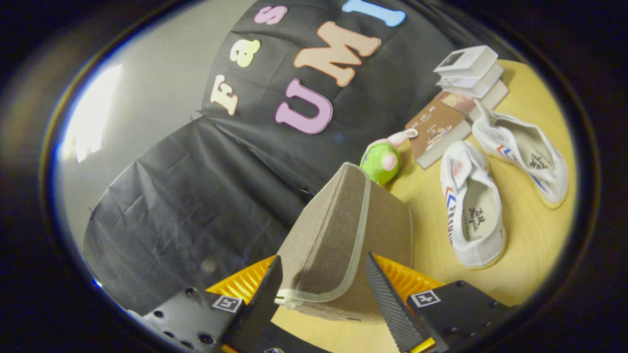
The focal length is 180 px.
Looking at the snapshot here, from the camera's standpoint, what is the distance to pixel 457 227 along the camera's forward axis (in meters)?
0.138

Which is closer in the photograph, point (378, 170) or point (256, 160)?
point (378, 170)

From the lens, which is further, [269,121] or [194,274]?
[269,121]

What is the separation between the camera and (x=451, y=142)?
11.51 inches

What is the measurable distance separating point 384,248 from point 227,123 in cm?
138.6

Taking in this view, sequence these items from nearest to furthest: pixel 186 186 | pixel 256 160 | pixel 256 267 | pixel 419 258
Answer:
1. pixel 256 267
2. pixel 419 258
3. pixel 186 186
4. pixel 256 160

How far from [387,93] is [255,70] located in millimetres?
783

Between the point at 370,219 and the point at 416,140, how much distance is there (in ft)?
1.098

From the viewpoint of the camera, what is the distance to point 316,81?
0.774m

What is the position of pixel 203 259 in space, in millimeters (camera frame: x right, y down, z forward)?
(-608, 491, 700)

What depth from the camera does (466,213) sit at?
0.164 metres

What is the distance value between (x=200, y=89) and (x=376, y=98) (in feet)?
4.590

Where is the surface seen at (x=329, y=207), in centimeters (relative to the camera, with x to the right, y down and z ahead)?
(1.8, 4.2, 20.3)

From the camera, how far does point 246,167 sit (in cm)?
112.2

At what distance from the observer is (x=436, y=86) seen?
53.8cm

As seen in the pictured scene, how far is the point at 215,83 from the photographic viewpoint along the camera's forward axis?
1.007 meters

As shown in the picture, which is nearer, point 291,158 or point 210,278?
point 210,278

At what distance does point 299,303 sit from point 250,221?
36.07 inches

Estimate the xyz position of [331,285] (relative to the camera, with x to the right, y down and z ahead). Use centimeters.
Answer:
(1.4, 11.0, 12.6)

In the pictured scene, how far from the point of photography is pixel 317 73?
742 millimetres

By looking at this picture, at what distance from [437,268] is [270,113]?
1121 mm

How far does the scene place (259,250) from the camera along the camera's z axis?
0.854m

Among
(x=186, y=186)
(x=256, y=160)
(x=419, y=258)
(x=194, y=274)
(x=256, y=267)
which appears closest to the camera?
(x=256, y=267)
